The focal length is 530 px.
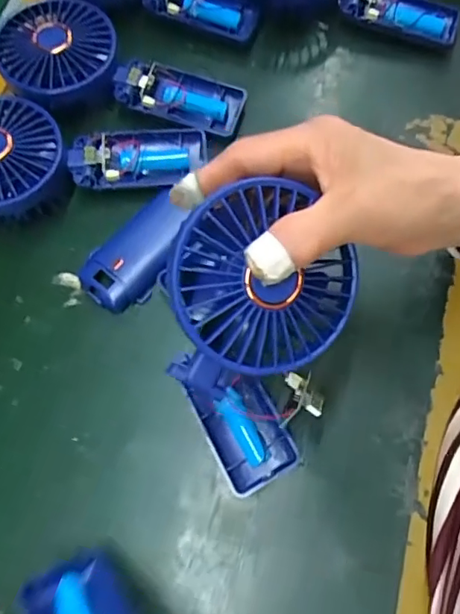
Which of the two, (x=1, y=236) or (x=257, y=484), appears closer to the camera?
(x=257, y=484)

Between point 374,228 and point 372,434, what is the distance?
15.7 cm

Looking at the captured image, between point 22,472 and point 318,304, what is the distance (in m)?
0.221

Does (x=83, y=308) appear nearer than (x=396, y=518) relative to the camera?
No

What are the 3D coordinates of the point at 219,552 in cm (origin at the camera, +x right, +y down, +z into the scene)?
(-0.5, 14.1, 31.2)

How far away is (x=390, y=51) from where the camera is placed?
0.414 m

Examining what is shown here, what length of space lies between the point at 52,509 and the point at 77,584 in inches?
2.22

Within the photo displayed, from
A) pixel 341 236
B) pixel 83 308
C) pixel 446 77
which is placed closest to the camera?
pixel 341 236

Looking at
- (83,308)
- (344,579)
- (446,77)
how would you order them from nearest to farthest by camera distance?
(344,579), (83,308), (446,77)

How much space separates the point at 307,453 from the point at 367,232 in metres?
0.162

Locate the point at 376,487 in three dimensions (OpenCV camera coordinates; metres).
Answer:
(0.089, 0.108, 0.317)

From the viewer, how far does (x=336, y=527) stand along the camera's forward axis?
0.314m

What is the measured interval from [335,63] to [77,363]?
0.306 metres

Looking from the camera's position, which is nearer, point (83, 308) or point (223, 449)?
point (223, 449)

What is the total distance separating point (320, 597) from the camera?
0.304 metres

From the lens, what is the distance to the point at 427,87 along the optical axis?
16.34 inches

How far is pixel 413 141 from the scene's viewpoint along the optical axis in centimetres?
39.3

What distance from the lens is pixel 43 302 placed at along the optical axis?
37.2 centimetres

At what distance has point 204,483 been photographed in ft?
1.062

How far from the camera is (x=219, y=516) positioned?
0.319 metres

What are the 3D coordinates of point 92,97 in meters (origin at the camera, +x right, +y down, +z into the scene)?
(-0.107, -0.165, 0.419)

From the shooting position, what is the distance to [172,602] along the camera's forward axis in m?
0.306
